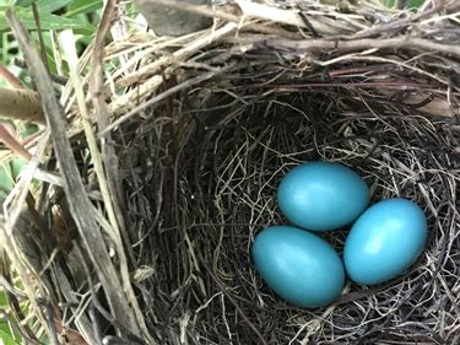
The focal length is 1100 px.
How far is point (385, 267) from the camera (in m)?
0.268
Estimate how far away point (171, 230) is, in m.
0.249
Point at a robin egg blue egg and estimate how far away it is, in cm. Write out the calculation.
Position in the image: (298, 265)
Endpoints: (256, 236), (340, 294)
Size in the image = √((340 - 256)² + (294 - 236)²) = 102 px
True size ≈ 2.5 cm
Depth = focal length · true size / size in the image = 1100 · 2.5 / 102 = 27.0 cm
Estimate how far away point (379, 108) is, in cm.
26.2
